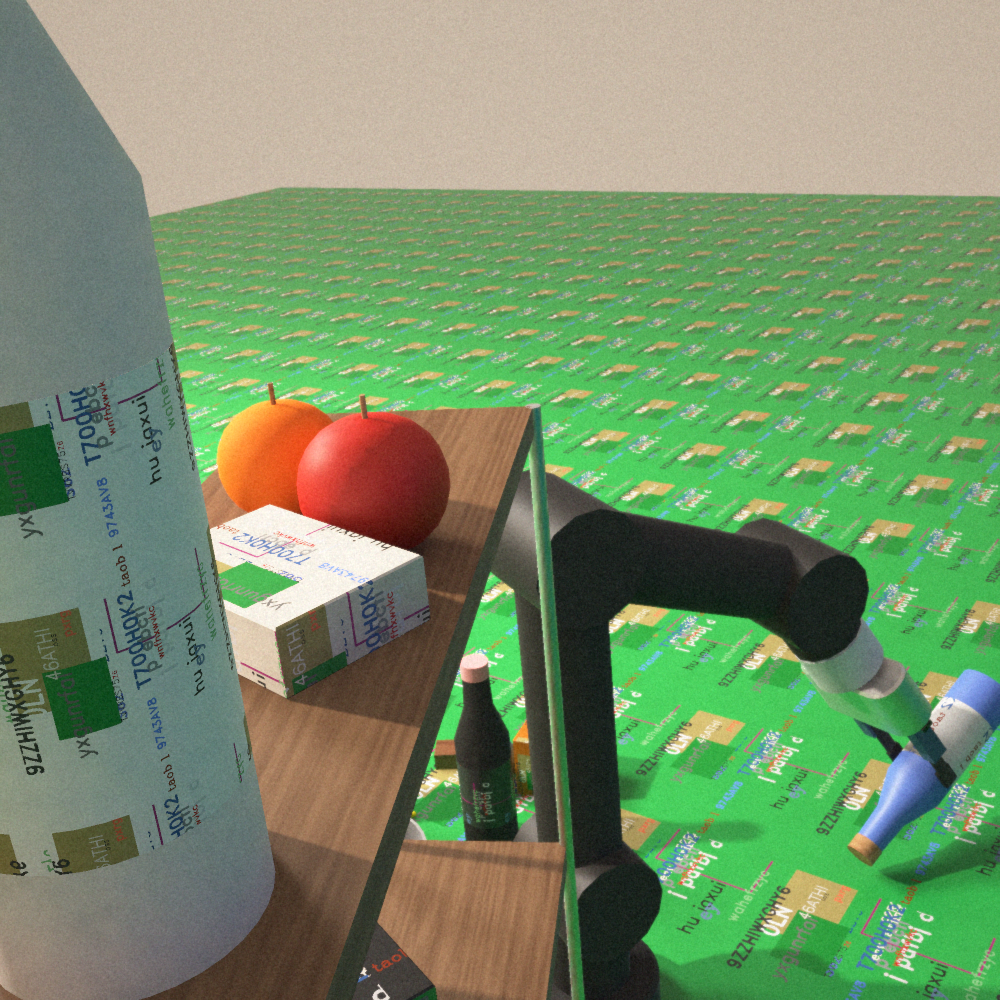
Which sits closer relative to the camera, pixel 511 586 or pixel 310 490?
pixel 310 490

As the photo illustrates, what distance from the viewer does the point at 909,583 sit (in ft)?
5.940

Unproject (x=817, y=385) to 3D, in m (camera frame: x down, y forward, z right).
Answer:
(-0.264, 2.740, 0.732)

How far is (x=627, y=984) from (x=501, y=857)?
356 mm

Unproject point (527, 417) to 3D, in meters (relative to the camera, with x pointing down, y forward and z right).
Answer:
(-0.047, 0.672, 0.016)

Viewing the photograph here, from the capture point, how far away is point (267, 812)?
352 millimetres

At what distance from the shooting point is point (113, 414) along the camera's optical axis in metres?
0.245

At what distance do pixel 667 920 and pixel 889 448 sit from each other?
1.392 m

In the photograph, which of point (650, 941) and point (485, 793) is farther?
point (485, 793)

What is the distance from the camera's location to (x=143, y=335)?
251 millimetres

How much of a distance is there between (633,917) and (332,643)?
0.701 metres

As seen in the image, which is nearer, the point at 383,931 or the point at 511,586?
the point at 383,931

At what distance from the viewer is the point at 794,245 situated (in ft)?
13.900

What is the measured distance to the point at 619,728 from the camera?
1.515 meters

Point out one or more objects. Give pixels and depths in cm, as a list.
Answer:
- bottle [917, 775]: 121.4 cm

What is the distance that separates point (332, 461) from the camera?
0.482 metres

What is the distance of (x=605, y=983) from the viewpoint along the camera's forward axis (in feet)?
3.466

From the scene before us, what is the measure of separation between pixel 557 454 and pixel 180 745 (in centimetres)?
220.0
